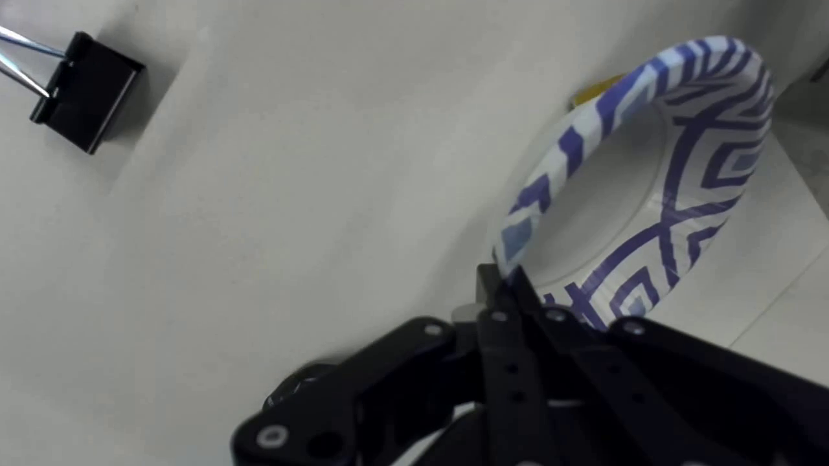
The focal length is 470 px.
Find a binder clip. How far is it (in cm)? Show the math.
Location: (85, 92)
Opposite edges: (31, 120), (80, 32)
Size in pixels = √((80 - 31)² + (120 - 32)²) = 101 px
Physical size ≈ 3.2 cm
Distance = focal length · physical size / size in pixels = 470 · 3.2 / 101 = 14.9 cm
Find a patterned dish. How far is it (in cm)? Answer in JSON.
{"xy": [617, 288], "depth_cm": 22.0}
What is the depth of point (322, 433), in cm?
8.7
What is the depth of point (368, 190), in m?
0.21
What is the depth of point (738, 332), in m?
0.38
